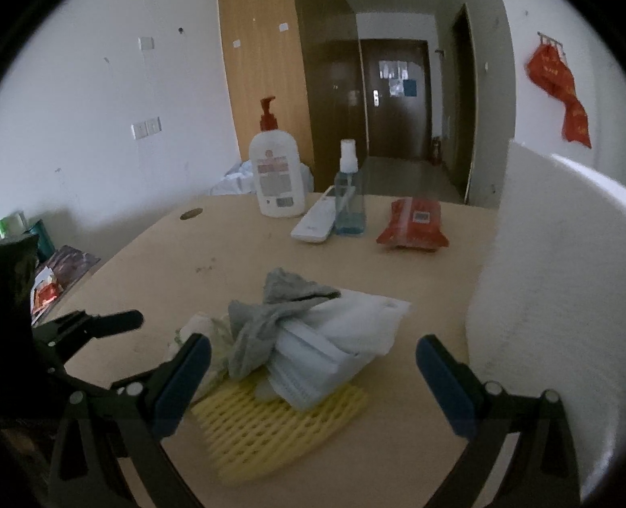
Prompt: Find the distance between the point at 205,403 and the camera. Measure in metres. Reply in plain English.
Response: About 0.14 m from the camera.

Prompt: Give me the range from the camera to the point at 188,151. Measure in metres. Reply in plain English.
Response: Maybe 1.21 m.

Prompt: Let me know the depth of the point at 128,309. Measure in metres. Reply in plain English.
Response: 0.25 m from the camera.

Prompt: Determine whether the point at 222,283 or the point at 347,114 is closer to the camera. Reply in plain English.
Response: Pretty sure it's the point at 222,283.

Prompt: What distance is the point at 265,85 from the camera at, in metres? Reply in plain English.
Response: Roughly 1.30 m.

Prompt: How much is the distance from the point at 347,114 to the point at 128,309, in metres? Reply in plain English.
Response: Roughly 2.52 m in a straight line.

